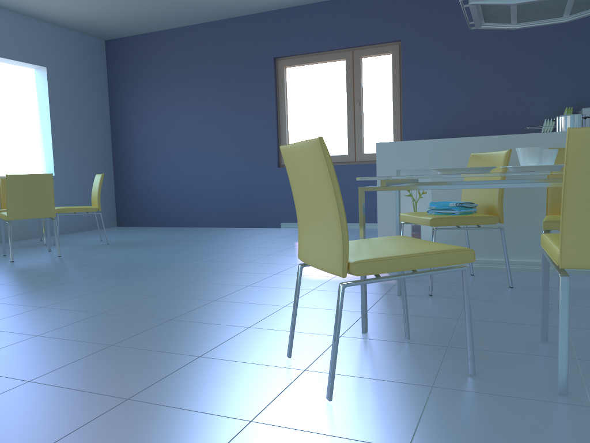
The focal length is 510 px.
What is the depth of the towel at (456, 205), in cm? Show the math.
Edge pixels: (429, 204), (478, 205)
True size ~ 25.5 cm
Apparent size = sqrt((478 - 429)**2 + (205 - 204)**2) = 49 px
Distance = focal length * true size / apparent size = 510 * 25.5 / 49 = 265.4 cm
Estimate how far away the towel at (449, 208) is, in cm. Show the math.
Edge pixels: (428, 208), (476, 208)
True size ~ 25.2 cm
Apparent size = 476 - 428 = 48 px
Distance = focal length * true size / apparent size = 510 * 25.2 / 48 = 267.8 cm
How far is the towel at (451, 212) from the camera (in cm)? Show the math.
Edge pixels: (427, 213), (476, 212)
True size ~ 25.7 cm
Apparent size = sqrt((476 - 427)**2 + (213 - 212)**2) = 49 px
Distance = focal length * true size / apparent size = 510 * 25.7 / 49 = 267.5 cm
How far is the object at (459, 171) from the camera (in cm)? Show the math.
Edge pixels: (431, 170), (493, 168)
True size ~ 22.4 cm
Apparent size = sqrt((493 - 431)**2 + (170 - 168)**2) = 62 px
Distance = focal length * true size / apparent size = 510 * 22.4 / 62 = 184.3 cm
